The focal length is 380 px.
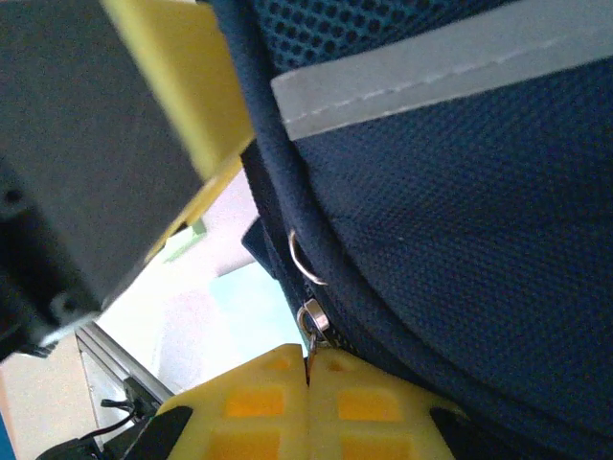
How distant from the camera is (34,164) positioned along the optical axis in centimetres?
6.9

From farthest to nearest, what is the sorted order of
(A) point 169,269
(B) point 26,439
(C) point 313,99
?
(B) point 26,439 → (A) point 169,269 → (C) point 313,99

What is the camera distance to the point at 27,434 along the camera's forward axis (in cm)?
62.7

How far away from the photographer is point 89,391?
2.271 feet

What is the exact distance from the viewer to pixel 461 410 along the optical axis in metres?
0.07

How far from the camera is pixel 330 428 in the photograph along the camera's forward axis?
58 mm

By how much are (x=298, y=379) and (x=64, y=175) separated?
2.31 inches

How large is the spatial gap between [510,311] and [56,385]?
795mm

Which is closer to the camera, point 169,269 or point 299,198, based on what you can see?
point 299,198

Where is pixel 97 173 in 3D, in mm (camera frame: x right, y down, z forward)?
(-39, -11, 70)

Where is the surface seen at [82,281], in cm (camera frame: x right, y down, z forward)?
(-4.7, 1.1, 7.9)

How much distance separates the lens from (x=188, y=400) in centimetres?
6.5

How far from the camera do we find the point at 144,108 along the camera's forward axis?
66 millimetres

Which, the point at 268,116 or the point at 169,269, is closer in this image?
the point at 268,116

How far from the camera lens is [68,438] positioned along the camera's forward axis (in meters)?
0.68

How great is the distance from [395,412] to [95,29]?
8.3 centimetres

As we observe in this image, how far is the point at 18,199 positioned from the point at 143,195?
0.080 ft

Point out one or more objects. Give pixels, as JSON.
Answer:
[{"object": "small ring", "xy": [305, 257]}]
